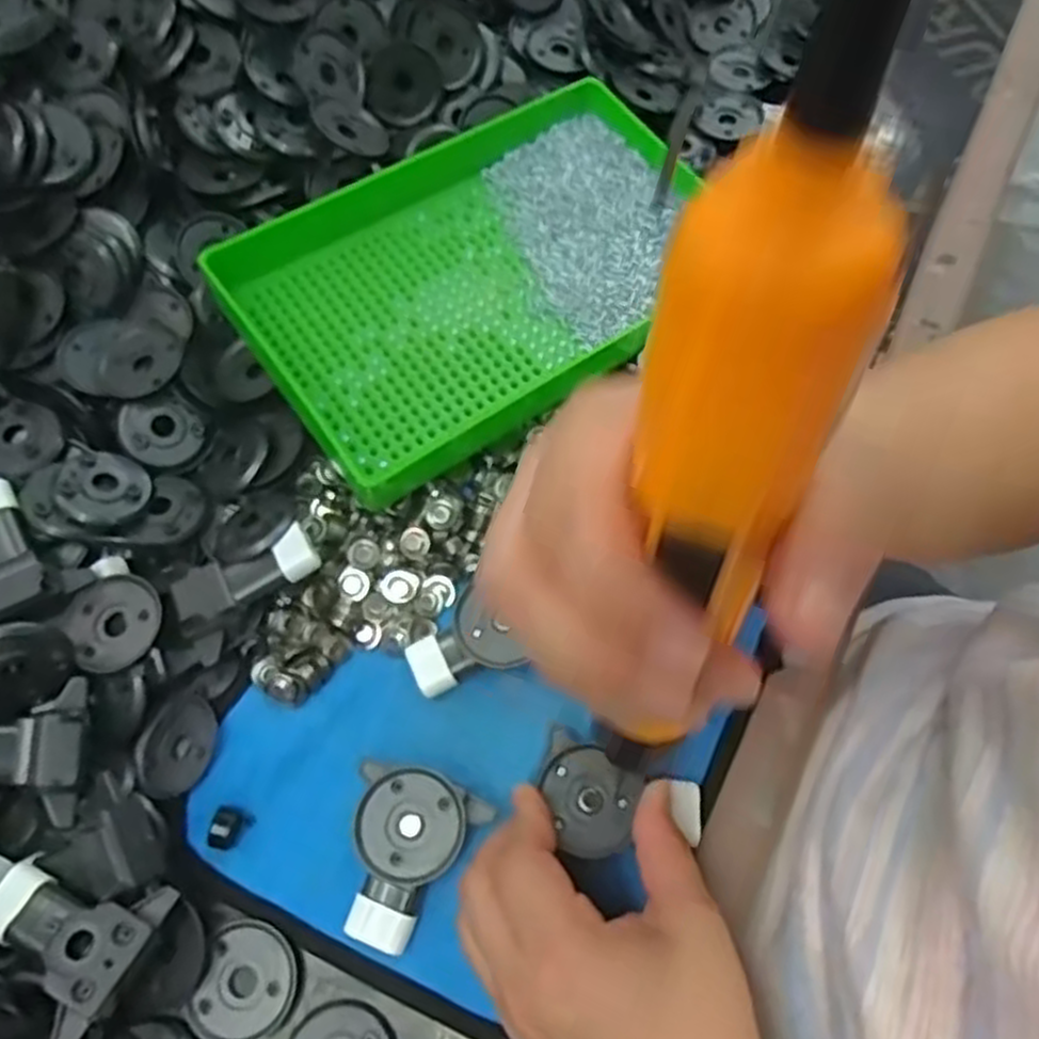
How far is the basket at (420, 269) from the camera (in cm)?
42.8
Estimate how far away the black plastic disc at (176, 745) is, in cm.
36.3
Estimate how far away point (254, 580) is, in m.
0.364
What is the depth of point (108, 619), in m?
0.364
